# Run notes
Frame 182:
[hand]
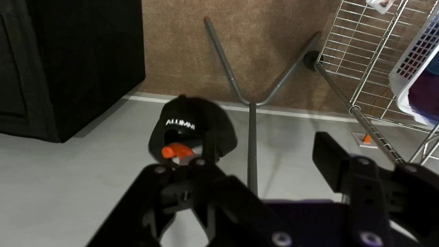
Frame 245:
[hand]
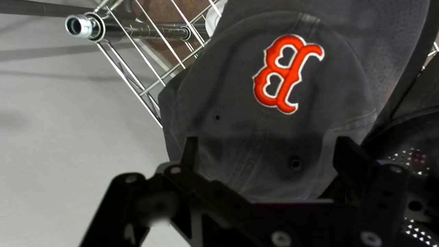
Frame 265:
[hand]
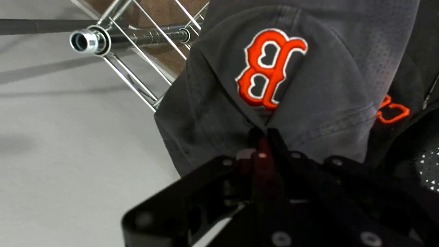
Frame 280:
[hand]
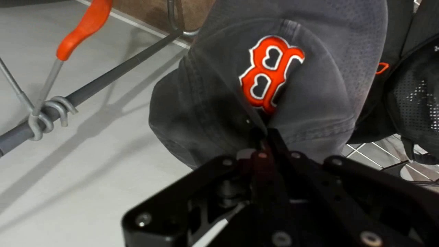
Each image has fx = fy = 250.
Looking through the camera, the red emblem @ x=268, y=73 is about 18 centimeters away.
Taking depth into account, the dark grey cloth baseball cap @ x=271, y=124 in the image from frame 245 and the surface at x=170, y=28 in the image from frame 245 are 35 centimeters apart.
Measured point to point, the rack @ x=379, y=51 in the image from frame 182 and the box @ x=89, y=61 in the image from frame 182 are 86 centimeters apart.
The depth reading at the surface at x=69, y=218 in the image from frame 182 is 68 centimeters.
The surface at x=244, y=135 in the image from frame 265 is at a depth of 17 centimeters.
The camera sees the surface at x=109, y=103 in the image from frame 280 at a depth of 79 centimeters.
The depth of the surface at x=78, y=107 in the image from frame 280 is 72 centimeters.
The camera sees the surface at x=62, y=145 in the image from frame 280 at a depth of 61 centimeters.
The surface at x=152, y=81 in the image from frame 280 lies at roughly 98 centimeters from the camera.
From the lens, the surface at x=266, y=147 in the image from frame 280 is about 14 centimeters away.
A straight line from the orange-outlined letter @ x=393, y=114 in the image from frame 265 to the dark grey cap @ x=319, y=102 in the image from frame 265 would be 8 centimeters long.
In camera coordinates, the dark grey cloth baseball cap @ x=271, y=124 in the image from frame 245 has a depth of 19 centimeters.
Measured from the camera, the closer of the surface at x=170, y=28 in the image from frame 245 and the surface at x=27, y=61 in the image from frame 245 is the surface at x=170, y=28 in the image from frame 245.
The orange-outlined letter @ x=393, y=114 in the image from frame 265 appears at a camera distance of 20 centimeters.
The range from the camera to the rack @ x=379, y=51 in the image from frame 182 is 61 centimeters.
